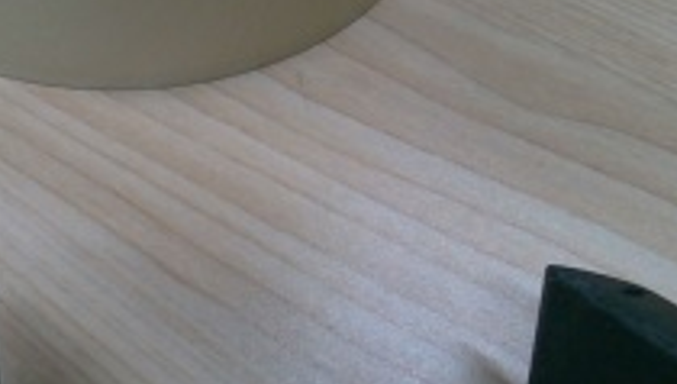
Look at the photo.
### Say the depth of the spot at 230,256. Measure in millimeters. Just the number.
113

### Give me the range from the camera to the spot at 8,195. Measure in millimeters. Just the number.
113

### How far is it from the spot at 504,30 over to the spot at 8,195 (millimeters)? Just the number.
102

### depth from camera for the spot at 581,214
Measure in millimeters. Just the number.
129

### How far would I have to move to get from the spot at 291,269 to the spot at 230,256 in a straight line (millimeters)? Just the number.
10

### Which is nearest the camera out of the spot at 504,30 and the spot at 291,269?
spot at 291,269

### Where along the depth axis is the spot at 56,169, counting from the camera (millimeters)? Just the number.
117

